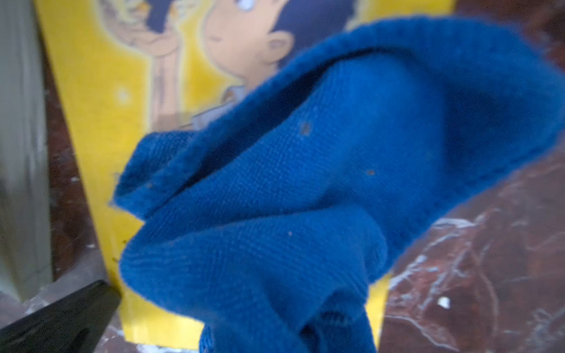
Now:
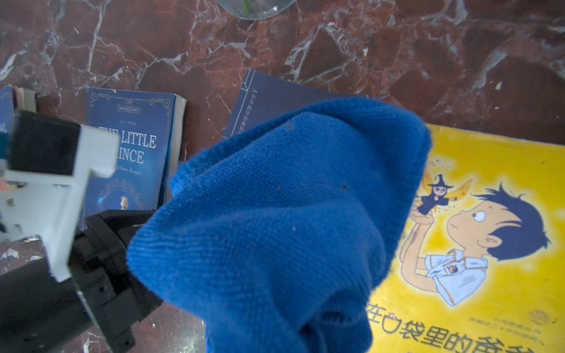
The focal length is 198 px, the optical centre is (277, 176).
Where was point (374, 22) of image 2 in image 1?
out of view
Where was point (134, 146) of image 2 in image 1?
out of view
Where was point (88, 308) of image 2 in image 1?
moved
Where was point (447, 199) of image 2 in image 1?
out of view
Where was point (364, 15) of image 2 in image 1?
out of view
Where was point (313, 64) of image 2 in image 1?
out of view
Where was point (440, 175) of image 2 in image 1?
out of view
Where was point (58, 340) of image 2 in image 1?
moved
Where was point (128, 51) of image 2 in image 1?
out of view
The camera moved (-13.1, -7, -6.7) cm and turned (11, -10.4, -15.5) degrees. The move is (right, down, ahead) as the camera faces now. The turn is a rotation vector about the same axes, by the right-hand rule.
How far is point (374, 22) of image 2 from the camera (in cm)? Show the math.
Match in image 1: out of view, so can't triangulate
Estimated depth ≈ 17.4 cm
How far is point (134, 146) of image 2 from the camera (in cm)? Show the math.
Match in image 1: out of view, so can't triangulate
Estimated depth ≈ 23.4 cm
